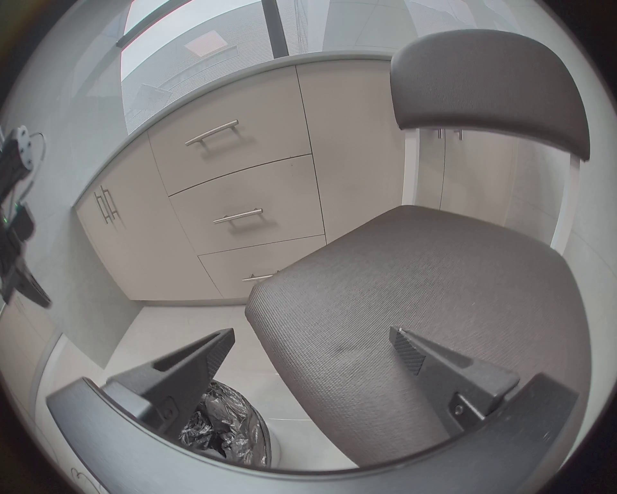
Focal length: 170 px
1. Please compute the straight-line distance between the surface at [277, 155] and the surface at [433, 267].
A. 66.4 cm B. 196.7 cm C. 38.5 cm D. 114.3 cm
C. 38.5 cm
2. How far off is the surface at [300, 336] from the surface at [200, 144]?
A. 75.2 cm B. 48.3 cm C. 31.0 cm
B. 48.3 cm
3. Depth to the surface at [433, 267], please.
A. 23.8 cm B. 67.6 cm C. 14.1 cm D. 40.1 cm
C. 14.1 cm
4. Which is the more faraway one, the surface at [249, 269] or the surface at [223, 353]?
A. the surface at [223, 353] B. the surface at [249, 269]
B. the surface at [249, 269]
